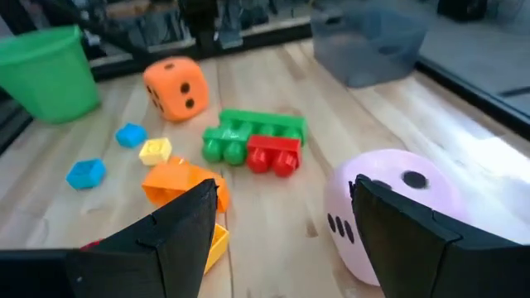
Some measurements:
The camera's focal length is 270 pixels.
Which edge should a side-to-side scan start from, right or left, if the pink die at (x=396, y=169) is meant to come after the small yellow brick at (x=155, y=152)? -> left
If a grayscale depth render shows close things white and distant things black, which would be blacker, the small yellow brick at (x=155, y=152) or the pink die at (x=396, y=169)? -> the small yellow brick
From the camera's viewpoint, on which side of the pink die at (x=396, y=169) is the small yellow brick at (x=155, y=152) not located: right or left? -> right
